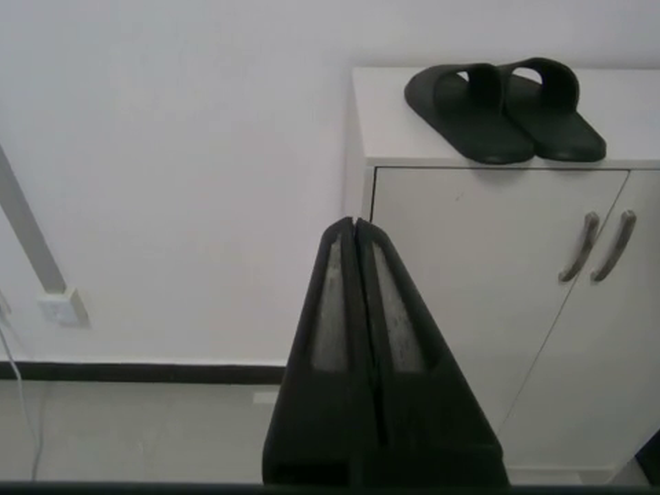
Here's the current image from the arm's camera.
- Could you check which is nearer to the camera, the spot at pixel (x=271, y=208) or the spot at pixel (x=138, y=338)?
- The spot at pixel (x=271, y=208).
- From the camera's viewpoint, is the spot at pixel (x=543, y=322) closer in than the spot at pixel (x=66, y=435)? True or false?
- true
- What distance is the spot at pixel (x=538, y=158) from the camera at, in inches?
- Around 14.3 inches.
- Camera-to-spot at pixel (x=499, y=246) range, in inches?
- Approximately 16.5 inches.
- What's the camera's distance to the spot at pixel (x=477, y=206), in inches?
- 15.3 inches or so.
